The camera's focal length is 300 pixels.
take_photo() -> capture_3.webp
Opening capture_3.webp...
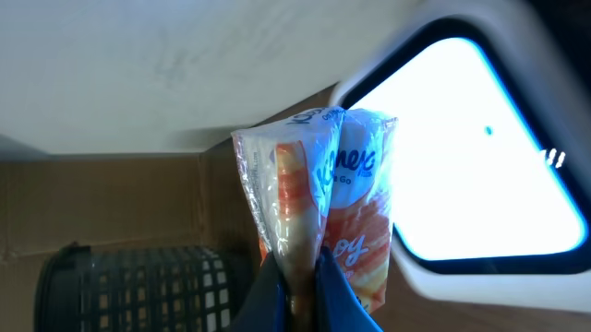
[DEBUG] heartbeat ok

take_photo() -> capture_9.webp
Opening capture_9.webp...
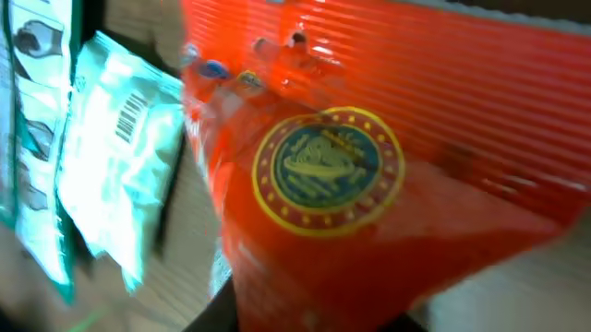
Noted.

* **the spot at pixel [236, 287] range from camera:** 7cm.
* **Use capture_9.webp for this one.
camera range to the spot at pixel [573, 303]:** 9cm.
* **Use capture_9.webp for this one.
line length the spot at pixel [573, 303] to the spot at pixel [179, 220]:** 18cm.
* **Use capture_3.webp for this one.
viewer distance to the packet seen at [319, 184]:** 8cm.
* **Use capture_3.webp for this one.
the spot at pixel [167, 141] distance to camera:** 60cm.
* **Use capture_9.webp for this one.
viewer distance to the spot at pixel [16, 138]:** 21cm.
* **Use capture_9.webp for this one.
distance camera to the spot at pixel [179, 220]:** 18cm.
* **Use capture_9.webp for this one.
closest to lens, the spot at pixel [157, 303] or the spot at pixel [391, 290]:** The spot at pixel [391, 290].
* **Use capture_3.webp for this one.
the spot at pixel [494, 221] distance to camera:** 16cm.
